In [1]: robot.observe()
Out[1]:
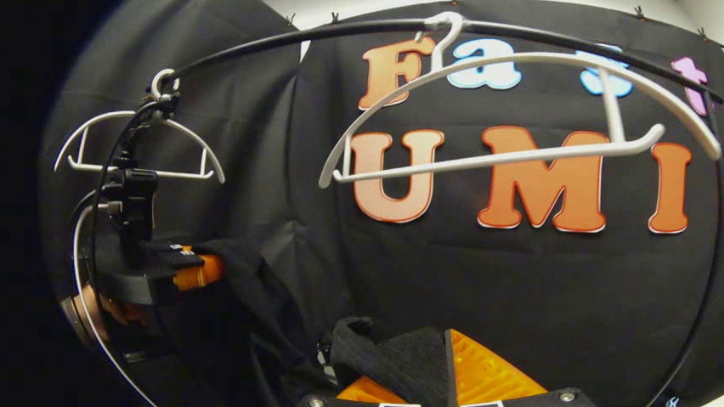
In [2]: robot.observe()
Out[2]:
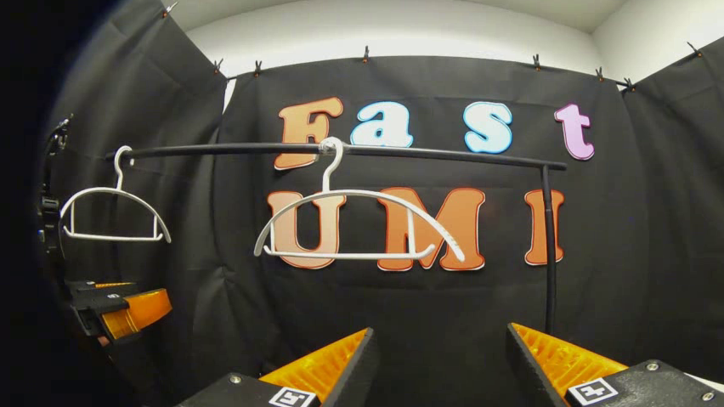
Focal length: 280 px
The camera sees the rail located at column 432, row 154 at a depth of 419 millimetres.
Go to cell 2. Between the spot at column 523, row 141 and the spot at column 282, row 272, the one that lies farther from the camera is the spot at column 282, row 272.
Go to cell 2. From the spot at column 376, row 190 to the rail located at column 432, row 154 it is 543 millimetres.
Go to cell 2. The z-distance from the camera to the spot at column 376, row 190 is 958 millimetres.
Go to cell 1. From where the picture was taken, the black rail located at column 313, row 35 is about 267 millimetres away.
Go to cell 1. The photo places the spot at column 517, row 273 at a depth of 648 millimetres.
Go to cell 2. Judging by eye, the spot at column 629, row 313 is 606 millimetres from the camera.
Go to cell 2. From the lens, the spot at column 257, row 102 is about 1146 millimetres away.
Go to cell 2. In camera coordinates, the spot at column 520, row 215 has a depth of 820 millimetres.
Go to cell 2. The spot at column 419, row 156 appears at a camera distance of 426 millimetres.
